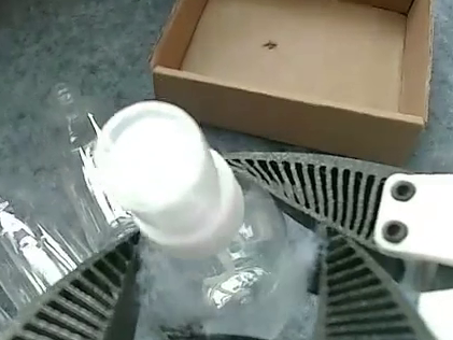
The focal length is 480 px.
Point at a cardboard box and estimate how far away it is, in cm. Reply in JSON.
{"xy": [296, 39], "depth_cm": 34.8}
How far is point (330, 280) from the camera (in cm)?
10.3
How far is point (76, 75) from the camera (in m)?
0.336
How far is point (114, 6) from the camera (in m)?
0.375
